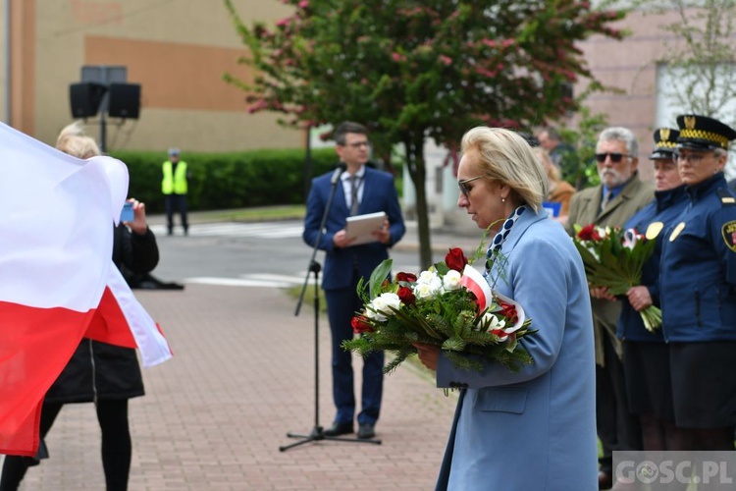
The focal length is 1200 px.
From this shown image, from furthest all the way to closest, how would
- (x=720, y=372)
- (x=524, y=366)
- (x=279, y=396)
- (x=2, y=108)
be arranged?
(x=2, y=108)
(x=279, y=396)
(x=720, y=372)
(x=524, y=366)

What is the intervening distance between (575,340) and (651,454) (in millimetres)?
3237

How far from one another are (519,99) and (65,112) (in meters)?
23.6

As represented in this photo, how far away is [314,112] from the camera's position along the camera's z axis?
51.1 feet

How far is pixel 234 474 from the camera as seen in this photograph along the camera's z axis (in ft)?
24.6

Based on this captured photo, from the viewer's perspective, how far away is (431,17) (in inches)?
594

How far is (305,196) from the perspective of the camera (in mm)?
36219

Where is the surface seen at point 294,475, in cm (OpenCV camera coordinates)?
(-46, 144, 749)

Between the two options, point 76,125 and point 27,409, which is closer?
point 27,409

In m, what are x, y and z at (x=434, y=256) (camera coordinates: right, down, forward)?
(1.33, 0.23, 24.05)

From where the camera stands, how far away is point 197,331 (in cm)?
1405

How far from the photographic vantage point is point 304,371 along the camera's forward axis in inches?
448

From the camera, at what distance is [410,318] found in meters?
3.82

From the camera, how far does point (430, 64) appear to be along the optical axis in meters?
14.8

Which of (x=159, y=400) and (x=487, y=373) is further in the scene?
(x=159, y=400)

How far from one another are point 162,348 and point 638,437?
9.77ft

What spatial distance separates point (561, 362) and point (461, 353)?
0.34 metres

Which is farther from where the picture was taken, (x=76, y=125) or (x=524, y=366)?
(x=76, y=125)

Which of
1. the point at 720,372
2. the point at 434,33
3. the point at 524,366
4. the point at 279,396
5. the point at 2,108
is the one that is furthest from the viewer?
the point at 2,108

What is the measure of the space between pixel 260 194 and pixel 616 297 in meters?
34.4

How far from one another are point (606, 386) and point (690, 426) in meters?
1.21

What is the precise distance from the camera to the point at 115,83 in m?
20.7

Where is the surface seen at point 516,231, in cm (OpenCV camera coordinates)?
(48, -5, 391)
